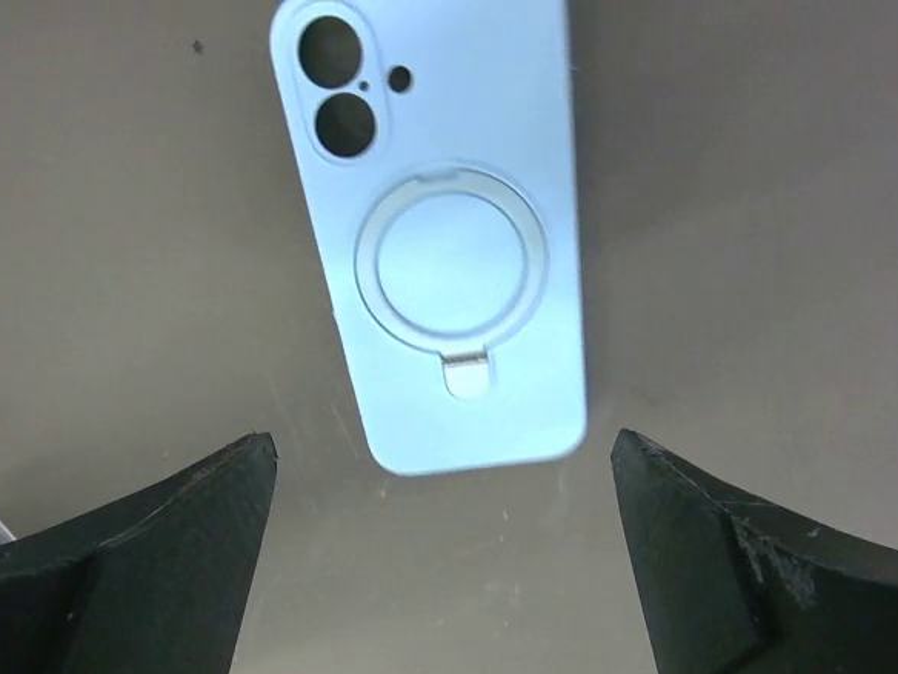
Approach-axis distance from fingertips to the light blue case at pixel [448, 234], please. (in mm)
About 59mm.

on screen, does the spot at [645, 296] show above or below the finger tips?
Above.

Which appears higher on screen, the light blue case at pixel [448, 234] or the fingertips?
The light blue case at pixel [448, 234].

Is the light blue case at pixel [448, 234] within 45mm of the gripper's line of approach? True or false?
True.

